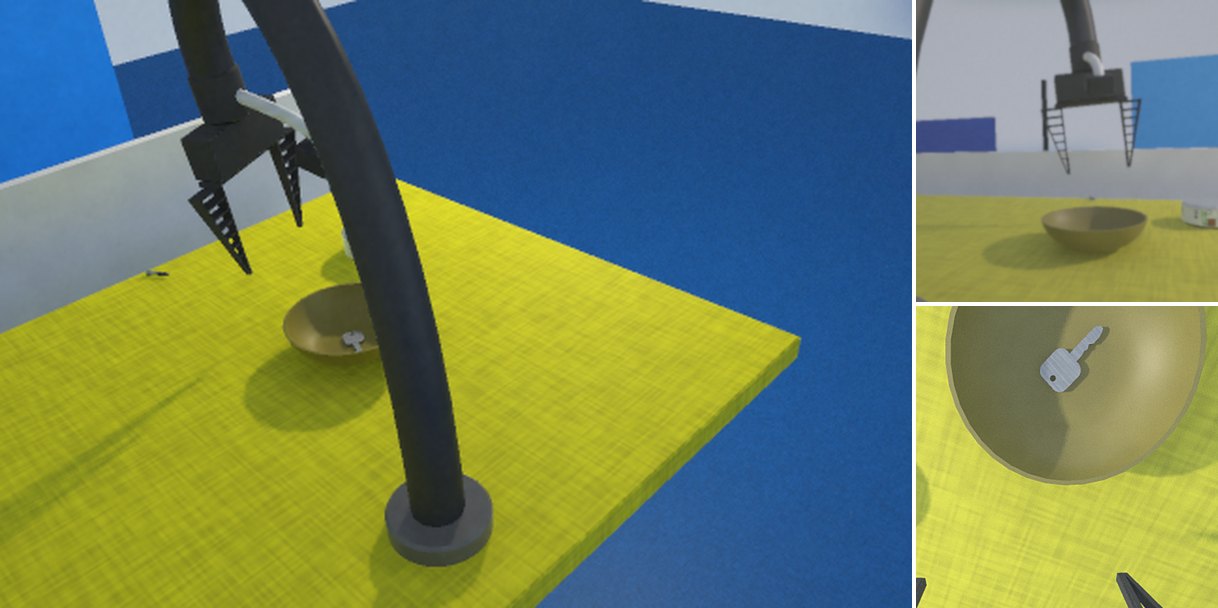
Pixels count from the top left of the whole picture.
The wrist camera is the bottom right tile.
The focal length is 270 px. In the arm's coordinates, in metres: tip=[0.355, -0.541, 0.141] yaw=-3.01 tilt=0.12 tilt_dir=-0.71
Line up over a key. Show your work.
Key: at (1067, 363)
Going straight down, the gripper lands at: (1030, 507)
Offset right in the picture: about 0.026 m
Offset up in the picture: about 0.106 m
Picture right, in the arm's axes = (cos(yaw), sin(yaw)) = (cos(-3.01), sin(-3.01)) = (-0.991, -0.131)
Picture up, in the arm's axes = (-sin(yaw), cos(yaw)) = (0.131, -0.991)
Move = offset right * picture right + offset up * picture up = 0.026 * (-0.991, -0.131) + 0.106 * (0.131, -0.991) = (-0.012, -0.108) m
New position = tip + move = (0.355, -0.541) + (-0.012, -0.108) = (0.343, -0.649) m
Length of the move = sqrt((-0.012)^2 + (-0.108)^2) = 0.109 m
Lined up to begin with (within 0.02 m)? 0.109 >= 0.02, so no
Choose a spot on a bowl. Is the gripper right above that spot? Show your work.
Bowl: at (1107, 393)
Going straight down, the gripper lands at: (1030, 507)
Offset right in the picture: about 0.054 m
Offset up in the picture: about 0.087 m
Picture right, in the arm's axes = (cos(yaw), sin(yaw)) = (cos(-3.01), sin(-3.01)) = (-0.991, -0.131)
Picture up, in the arm's axes = (-sin(yaw), cos(yaw)) = (0.131, -0.991)
Move = offset right * picture right + offset up * picture up = 0.054 * (-0.991, -0.131) + 0.087 * (0.131, -0.991) = (-0.042, -0.093) m
New position = tip + move = (0.355, -0.541) + (-0.042, -0.093) = (0.313, -0.634) m
Length of the move = sqrt((-0.042)^2 + (-0.093)^2) = 0.102 m
Lined up (within 0.02 m)? 0.102 >= 0.02, so no
